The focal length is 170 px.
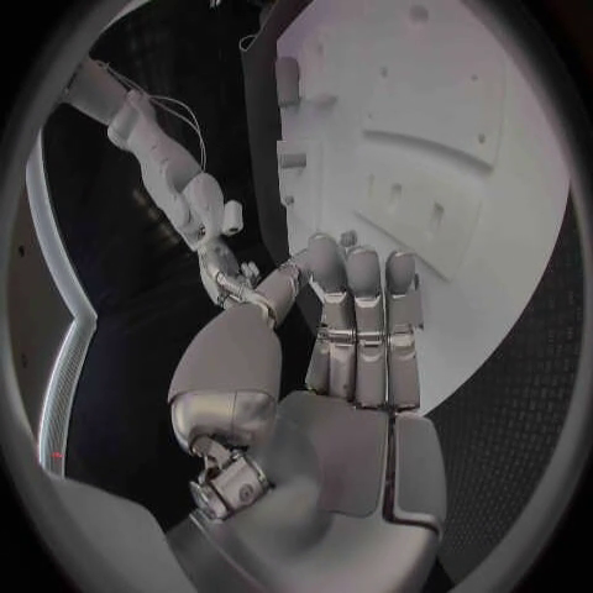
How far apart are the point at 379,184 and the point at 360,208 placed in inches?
1.30

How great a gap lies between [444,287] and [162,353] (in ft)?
3.680

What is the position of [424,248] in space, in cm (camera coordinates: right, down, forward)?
(8.9, -2.7, 9.7)

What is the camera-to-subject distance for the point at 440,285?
9.8cm

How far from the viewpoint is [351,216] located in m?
0.171

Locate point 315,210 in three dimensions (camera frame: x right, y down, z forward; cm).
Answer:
(2.3, -9.4, 22.0)

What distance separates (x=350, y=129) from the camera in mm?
127

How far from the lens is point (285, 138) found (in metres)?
0.250

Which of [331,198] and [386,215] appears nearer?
[386,215]

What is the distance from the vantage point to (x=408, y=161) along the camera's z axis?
3.64 inches

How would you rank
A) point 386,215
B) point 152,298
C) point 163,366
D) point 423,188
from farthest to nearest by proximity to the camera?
point 152,298, point 163,366, point 386,215, point 423,188

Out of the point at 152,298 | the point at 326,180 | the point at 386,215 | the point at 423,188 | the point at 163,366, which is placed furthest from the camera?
the point at 152,298

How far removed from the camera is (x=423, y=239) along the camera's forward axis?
96 mm

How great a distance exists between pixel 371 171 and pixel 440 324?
11.6 centimetres

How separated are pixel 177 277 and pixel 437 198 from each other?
1554 mm

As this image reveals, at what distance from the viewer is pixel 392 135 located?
94 mm

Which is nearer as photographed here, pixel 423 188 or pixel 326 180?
pixel 423 188

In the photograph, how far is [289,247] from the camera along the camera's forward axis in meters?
0.402

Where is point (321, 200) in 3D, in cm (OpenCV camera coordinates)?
(3.1, -10.3, 21.1)

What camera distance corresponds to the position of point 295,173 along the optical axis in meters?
0.234

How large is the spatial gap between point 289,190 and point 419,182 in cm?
22.8

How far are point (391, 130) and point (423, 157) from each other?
28 mm

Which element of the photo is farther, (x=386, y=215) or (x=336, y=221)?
(x=336, y=221)
